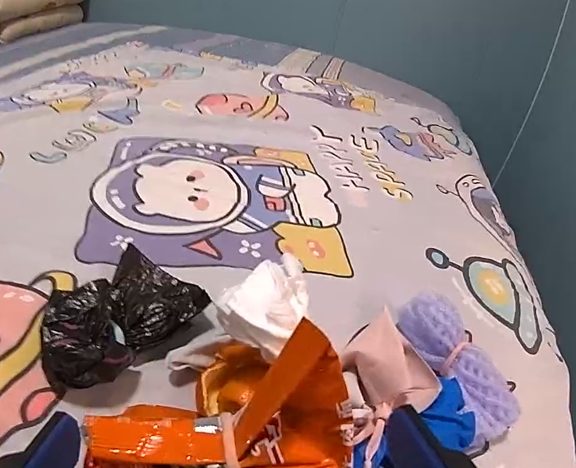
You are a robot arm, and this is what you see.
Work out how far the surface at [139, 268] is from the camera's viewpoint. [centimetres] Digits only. 25.7
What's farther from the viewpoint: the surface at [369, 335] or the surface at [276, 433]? surface at [369, 335]
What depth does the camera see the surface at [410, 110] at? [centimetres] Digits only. 92.5
